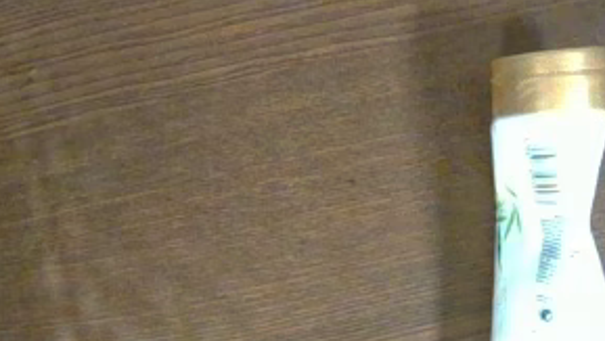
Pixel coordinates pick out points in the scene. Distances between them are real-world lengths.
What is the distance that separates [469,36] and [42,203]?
0.770 ft

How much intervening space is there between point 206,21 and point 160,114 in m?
0.053

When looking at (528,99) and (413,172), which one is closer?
(528,99)

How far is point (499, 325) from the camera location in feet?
1.031

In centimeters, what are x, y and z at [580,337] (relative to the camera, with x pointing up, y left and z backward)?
(-7.3, -12.1, -30.5)

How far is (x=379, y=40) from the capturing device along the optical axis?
1.122ft

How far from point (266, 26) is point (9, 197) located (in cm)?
16.3

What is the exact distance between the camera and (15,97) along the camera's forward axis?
1.155 ft

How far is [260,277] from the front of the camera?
1.131 feet

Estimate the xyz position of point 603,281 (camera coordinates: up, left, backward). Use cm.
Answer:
(-4.9, -13.2, -30.6)

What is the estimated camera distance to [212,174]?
0.346 metres

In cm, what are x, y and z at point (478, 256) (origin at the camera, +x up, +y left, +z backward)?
(-4.2, -8.5, -33.9)

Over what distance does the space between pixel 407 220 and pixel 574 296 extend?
82 millimetres

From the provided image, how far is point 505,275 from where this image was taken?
12.35 inches

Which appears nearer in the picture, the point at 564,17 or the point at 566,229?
the point at 566,229

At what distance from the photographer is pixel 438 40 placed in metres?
0.340

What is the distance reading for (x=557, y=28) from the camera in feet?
1.106

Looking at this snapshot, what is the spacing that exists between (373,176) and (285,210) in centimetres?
4.7

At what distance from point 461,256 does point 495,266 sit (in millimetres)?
17

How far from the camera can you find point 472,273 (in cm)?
33.9
